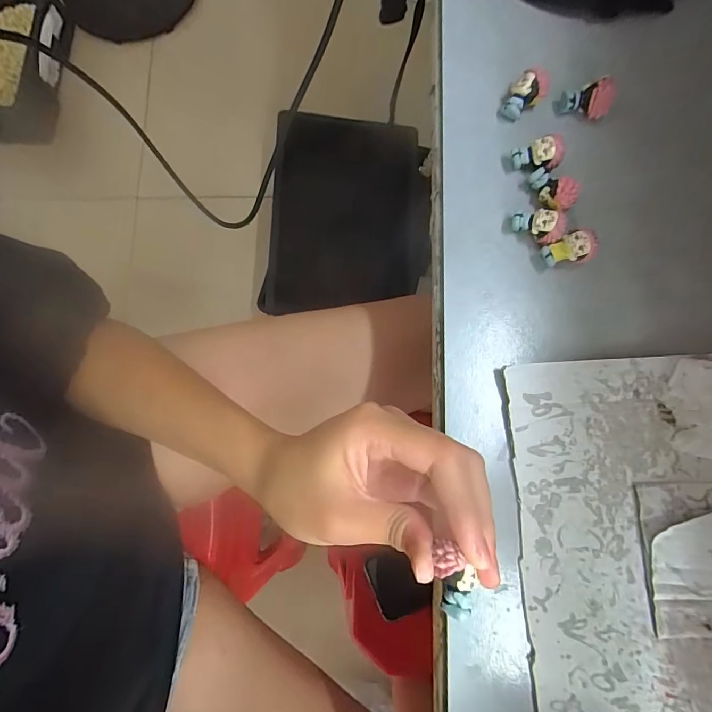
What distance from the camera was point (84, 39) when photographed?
1.15 metres

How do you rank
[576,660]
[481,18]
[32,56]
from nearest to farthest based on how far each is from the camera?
[576,660]
[481,18]
[32,56]

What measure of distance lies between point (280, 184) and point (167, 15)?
80.4 cm

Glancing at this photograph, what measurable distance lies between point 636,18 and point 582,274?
0.18 meters

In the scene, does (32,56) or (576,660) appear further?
(32,56)

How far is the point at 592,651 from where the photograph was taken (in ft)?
0.70

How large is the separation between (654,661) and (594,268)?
0.703ft

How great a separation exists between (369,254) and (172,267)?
0.54 meters

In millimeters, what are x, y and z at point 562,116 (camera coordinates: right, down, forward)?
(131, -152, 264)

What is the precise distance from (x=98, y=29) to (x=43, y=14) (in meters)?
0.28

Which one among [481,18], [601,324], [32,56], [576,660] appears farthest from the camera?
[32,56]

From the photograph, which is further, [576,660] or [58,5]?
[58,5]

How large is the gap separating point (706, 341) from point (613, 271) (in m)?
0.06

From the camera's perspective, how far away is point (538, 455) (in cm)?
22.9

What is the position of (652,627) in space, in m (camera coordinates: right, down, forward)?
(0.153, 0.140, 0.214)

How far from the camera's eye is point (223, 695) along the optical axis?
0.33 metres

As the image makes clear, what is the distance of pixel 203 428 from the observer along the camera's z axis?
0.25 meters

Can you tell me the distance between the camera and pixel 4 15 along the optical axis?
107.4cm

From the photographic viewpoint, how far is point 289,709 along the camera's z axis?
33.3 centimetres

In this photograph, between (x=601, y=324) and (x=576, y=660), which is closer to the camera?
(x=576, y=660)

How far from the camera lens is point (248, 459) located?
0.23 metres

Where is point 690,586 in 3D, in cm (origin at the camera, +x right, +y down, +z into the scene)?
(17.1, 11.8, 21.2)

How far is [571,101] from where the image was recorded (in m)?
0.26
